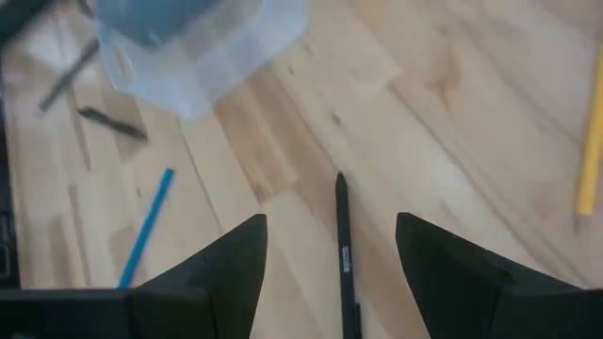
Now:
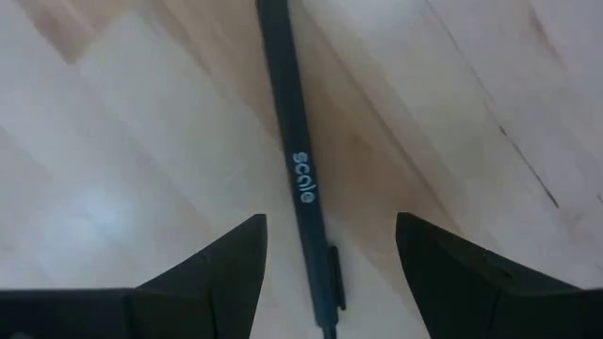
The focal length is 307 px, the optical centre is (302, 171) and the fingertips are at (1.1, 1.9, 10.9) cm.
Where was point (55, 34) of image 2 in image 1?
[257, 191]
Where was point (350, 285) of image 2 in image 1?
[366, 334]
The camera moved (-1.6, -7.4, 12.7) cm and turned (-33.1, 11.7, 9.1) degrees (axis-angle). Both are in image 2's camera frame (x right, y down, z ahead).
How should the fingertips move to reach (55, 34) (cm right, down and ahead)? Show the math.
Same point in image 1: (257, 191)
Lens distortion: small
With the camera's turn undone = (257, 191) rotated by (33.1, -11.7, -9.1) degrees = (165, 9)
Parallax in x = 165 - 55 = 110 px
Pixels from centre = 165 - 302 = -137 px
Depth = (focal length * move right - pixels from centre * move ahead) / parallax = (307 * (-1.6) - (-137) * 12.7) / 110 = (-491.2 - (-1739.9)) / 110 = 1248.7 / 110 = 11.4 cm
Right of the camera: about -9.3 cm
Down from the camera: about -5.2 cm
Offset = (right, down, depth) - fingertips = (-9.3, -5.2, 11.4) - (1.1, 1.9, 10.9) = (-10.4, -7.1, 0.5) cm
Would the fingertips close on that exact spot? no
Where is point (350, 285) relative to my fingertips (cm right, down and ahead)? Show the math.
Same point in image 1: (366, 334)
Lens distortion: small
With the camera's turn undone = (366, 334) rotated by (33.1, -11.7, -9.1) degrees = (306, 137)
Parallax in y = 137 - 285 = -148 px
Pixels from centre = 137 - 171 = -34 px
Depth = (focal length * move down - pixels from centre * move ahead) / parallax = (307 * (-7.4) - (-34) * 12.7) / (-148) = (-2271.8 - (-431.8)) / (-148) = -1840 / (-148) = 12.4 cm
Right of the camera = (x - centre x) * depth / focal length = (350 - 302) * 12.4 / 307 = 1.9 cm
Down from the camera = (y - centre y) * depth / focal length = (285 - 171) * 12.4 / 307 = 4.6 cm
Offset = (right, down, depth) - fingertips = (1.9, 4.6, 12.4) - (1.1, 1.9, 10.9) = (0.8, 2.7, 1.5) cm
Would the fingertips close on that exact spot? no
